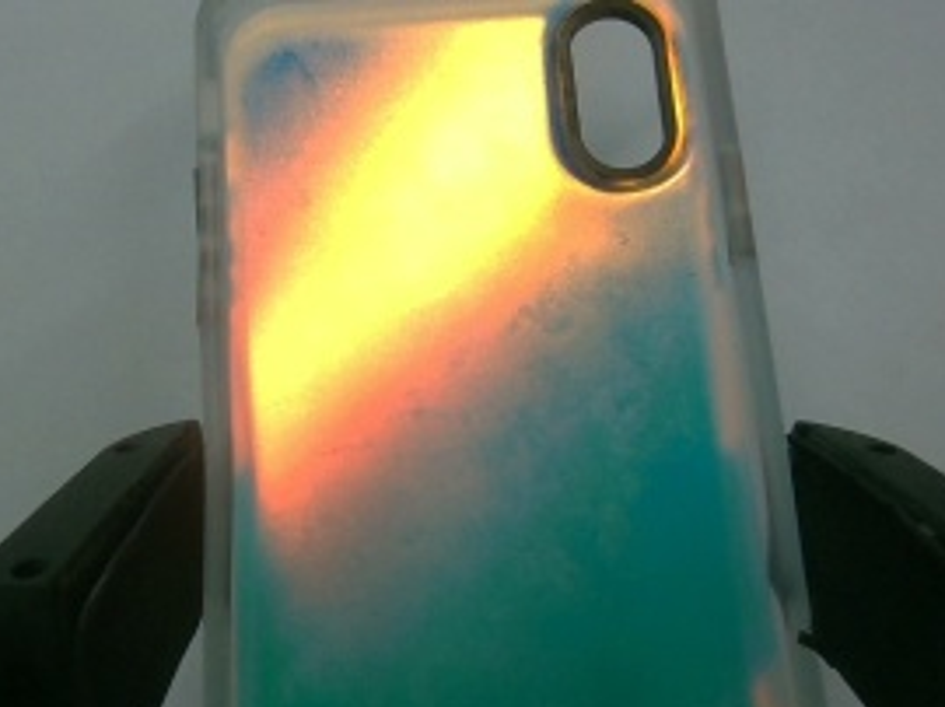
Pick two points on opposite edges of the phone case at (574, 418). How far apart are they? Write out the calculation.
Physical span ~ 6.6 cm
Edges: (204, 425), (778, 415)
Span in the image = sqrt((778 - 204)**2 + (425 - 415)**2) = 574 px
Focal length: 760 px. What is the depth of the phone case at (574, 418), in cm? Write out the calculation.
Distance from the camera = focal length * physical span / span in the image = 760 * 6.6 / 574 = 8.7 cm
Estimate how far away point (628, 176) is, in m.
0.092
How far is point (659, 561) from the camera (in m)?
0.083
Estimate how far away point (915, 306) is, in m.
0.137
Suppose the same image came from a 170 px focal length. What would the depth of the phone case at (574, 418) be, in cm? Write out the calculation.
Distance from the camera = focal length * physical span / span in the image = 170 * 6.6 / 574 = 2.0 cm
